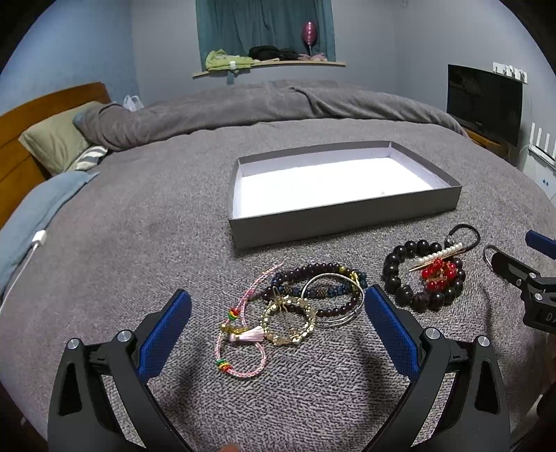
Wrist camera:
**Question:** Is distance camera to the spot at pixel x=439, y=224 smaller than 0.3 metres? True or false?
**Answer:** true

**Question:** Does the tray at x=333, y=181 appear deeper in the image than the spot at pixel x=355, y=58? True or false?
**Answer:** false

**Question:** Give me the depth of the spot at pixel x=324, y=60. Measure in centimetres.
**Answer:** Roughly 177.4 centimetres from the viewpoint.

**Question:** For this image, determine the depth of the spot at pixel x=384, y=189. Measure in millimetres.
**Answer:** The camera is 272 millimetres from the spot at pixel x=384, y=189.

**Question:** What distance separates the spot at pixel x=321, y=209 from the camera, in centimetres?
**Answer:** About 18.9 centimetres.

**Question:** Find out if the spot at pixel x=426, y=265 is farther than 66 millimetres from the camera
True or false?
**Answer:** true

